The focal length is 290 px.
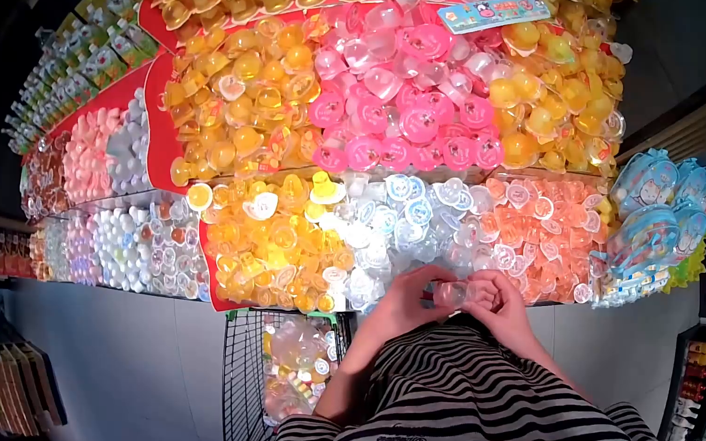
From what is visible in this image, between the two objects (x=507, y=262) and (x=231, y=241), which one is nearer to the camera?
(x=507, y=262)

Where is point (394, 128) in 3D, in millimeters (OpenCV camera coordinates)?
(63, -148, 438)

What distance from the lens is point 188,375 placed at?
157.9cm

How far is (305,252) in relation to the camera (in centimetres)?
56.9

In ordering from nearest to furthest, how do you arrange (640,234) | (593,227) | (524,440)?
(524,440) → (640,234) → (593,227)

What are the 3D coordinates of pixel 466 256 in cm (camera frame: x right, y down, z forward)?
(21.6, 6.7, 51.9)

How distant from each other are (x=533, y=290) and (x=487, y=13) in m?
0.560

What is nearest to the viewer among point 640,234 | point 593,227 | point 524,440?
point 524,440

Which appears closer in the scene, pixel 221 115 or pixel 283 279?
pixel 221 115

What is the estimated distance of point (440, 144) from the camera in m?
0.427

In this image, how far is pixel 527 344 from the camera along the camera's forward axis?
1.097ft

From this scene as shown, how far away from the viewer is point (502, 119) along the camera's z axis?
0.405 meters

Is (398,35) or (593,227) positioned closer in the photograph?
(398,35)

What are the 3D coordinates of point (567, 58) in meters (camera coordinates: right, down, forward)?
(0.356, -0.302, 0.339)

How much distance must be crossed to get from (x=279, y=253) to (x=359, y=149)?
25.4 cm

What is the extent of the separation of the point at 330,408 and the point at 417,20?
0.649 metres

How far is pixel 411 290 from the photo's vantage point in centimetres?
39.4

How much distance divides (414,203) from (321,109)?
225 millimetres

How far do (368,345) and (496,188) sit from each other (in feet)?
1.239

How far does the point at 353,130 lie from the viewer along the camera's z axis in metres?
0.439

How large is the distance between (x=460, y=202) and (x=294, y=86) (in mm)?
348

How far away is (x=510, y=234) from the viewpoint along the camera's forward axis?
514 millimetres

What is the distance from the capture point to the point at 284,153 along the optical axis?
1.454 feet
